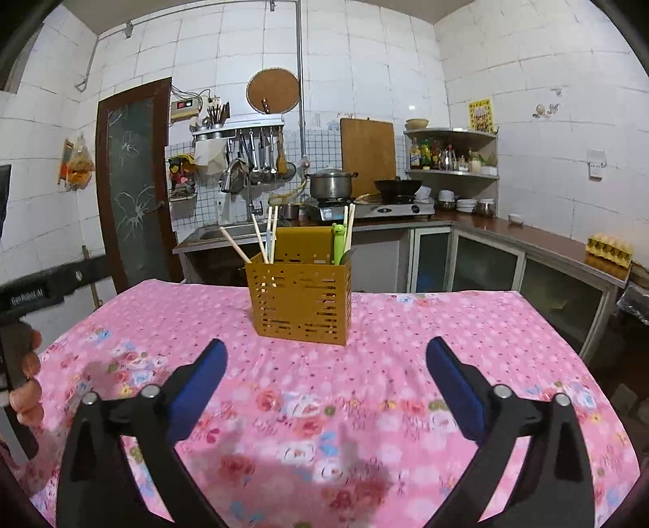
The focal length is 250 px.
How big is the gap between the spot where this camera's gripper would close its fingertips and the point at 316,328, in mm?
249

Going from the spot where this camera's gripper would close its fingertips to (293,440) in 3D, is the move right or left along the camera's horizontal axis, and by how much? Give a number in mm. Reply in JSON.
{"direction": "left", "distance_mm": 33}

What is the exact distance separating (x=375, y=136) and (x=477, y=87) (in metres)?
1.03

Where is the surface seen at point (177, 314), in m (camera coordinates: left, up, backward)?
(0.317, -0.101, -0.461)

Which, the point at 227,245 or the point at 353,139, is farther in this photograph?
the point at 353,139

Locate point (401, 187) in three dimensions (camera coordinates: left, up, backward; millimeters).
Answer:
(-455, 476, -1400)

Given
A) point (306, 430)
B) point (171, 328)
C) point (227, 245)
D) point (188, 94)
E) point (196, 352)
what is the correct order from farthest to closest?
1. point (188, 94)
2. point (227, 245)
3. point (171, 328)
4. point (196, 352)
5. point (306, 430)

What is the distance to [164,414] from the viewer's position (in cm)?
5.7

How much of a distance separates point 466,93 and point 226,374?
2370 millimetres

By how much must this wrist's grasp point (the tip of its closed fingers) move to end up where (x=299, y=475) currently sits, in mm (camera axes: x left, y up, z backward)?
(25, -156, -41)

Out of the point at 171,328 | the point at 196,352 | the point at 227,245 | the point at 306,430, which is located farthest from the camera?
the point at 227,245

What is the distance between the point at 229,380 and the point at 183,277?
1573 mm

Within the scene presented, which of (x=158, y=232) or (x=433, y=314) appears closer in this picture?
(x=433, y=314)

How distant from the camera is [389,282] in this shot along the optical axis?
1.45 metres

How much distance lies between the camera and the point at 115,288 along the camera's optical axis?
4.752 ft

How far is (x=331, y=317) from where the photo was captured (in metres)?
0.36

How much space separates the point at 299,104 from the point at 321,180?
0.65m

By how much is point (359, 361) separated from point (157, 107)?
1.89 metres

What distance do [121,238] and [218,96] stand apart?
1218 mm

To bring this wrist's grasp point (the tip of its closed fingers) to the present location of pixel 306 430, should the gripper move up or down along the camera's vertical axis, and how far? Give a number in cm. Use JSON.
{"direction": "down", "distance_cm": 13.7}

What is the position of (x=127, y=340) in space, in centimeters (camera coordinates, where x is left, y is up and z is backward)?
(38.0, -14.1, -35.3)

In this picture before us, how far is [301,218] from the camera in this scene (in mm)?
1511

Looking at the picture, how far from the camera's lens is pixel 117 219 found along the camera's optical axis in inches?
52.02

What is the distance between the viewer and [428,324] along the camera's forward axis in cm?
40.2

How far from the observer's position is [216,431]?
21.4cm

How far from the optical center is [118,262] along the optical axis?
1.40m
